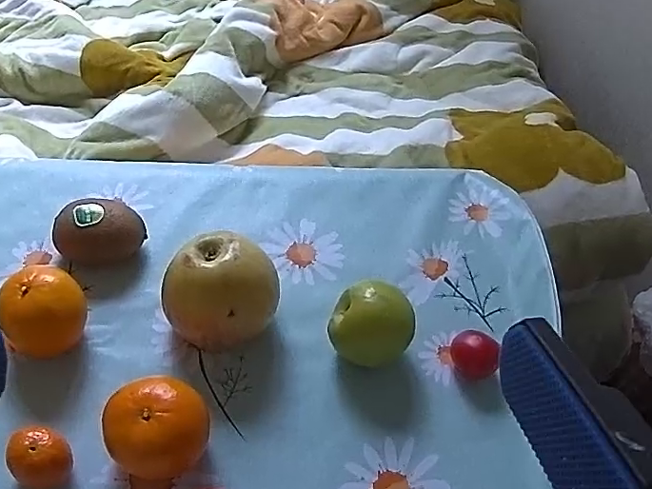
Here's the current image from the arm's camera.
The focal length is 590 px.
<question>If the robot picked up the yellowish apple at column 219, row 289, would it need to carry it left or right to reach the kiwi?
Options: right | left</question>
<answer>left</answer>
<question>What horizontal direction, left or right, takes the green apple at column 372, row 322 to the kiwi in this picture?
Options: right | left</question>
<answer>left</answer>
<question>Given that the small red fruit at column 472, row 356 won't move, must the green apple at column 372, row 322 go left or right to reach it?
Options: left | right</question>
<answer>right</answer>
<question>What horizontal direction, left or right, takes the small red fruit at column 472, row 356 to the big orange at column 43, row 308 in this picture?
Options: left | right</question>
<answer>left</answer>
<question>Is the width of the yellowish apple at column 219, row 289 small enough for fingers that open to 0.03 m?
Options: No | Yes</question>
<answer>No</answer>
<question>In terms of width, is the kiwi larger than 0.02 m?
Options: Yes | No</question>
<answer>Yes</answer>
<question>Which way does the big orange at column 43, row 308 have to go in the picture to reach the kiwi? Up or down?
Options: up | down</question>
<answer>up</answer>
